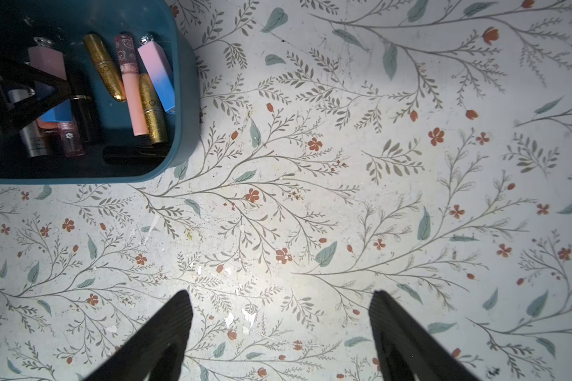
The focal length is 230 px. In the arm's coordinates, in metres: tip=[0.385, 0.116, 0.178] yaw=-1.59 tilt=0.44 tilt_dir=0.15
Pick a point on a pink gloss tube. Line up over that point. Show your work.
Pink gloss tube: at (127, 57)
Spot straight below the gripper: (297, 217)
Error right in the image ≈ -0.184 m
Error up in the image ≈ 0.163 m
Image right, in the arm's axes = (cos(yaw), sin(yaw)) = (cos(-1.59), sin(-1.59)) = (-0.019, -1.000)
Image up, in the arm's axes = (-sin(yaw), cos(yaw)) = (1.000, -0.019)
Move = error right · image right + error up · image up = -0.184 · (-0.019, -1.000) + 0.163 · (1.000, -0.019) = (0.166, 0.181) m
Goal = tip + move = (0.385, 0.116) + (0.166, 0.181) = (0.551, 0.297) m
Length of the move = √(0.166² + 0.181²) = 0.246 m
Lined up before moving (within 0.02 m)? 0.246 ≥ 0.02, so no
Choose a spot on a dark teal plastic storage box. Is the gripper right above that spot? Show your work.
Dark teal plastic storage box: at (64, 11)
Spot straight below the gripper: (297, 217)
Error right in the image ≈ -0.229 m
Error up in the image ≈ 0.196 m
Image right, in the arm's axes = (cos(yaw), sin(yaw)) = (cos(-1.59), sin(-1.59)) = (-0.019, -1.000)
Image up, in the arm's axes = (-sin(yaw), cos(yaw)) = (1.000, -0.019)
Move = error right · image right + error up · image up = -0.229 · (-0.019, -1.000) + 0.196 · (1.000, -0.019) = (0.200, 0.225) m
Goal = tip + move = (0.385, 0.116) + (0.200, 0.225) = (0.585, 0.341) m
Length of the move = √(0.200² + 0.225²) = 0.301 m
Lined up (within 0.02 m)? 0.301 ≥ 0.02, so no
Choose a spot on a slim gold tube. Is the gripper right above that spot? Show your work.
Slim gold tube: at (107, 68)
Spot straight below the gripper: (297, 217)
Error right in the image ≈ -0.209 m
Error up in the image ≈ 0.154 m
Image right, in the arm's axes = (cos(yaw), sin(yaw)) = (cos(-1.59), sin(-1.59)) = (-0.019, -1.000)
Image up, in the arm's axes = (-sin(yaw), cos(yaw)) = (1.000, -0.019)
Move = error right · image right + error up · image up = -0.209 · (-0.019, -1.000) + 0.154 · (1.000, -0.019) = (0.158, 0.206) m
Goal = tip + move = (0.385, 0.116) + (0.158, 0.206) = (0.543, 0.322) m
Length of the move = √(0.158² + 0.206²) = 0.260 m
Lined up (within 0.02 m)? 0.260 ≥ 0.02, so no
